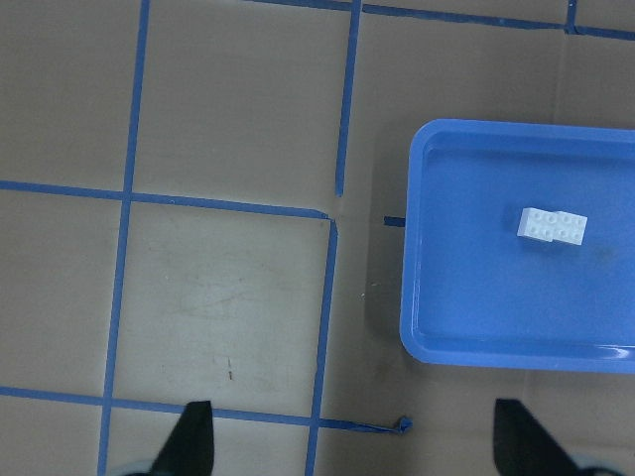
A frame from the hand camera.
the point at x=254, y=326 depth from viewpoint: 0.526 m
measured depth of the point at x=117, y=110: 0.524 m
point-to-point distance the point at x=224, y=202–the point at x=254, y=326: 0.146 m
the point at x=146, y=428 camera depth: 0.527 m
